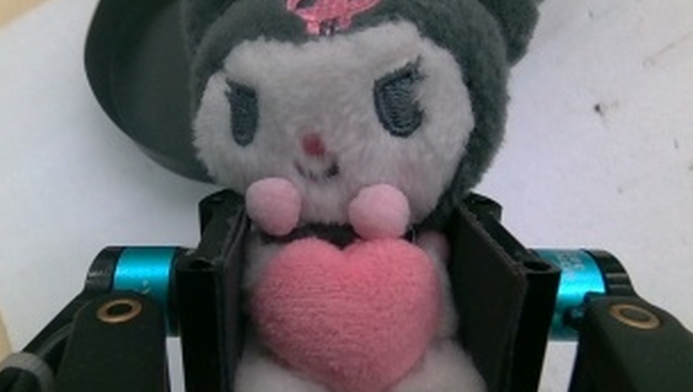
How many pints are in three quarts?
There are six pints in three quarts.

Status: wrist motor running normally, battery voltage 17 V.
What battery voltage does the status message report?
The status message reports a battery voltage of 17 V.

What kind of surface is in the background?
A plain white surface

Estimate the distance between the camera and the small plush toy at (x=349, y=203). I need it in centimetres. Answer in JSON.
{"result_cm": 8.5}

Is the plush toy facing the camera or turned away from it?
Facing the camera

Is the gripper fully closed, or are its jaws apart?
The gripper's jaws are apart, with a plush toy between them.

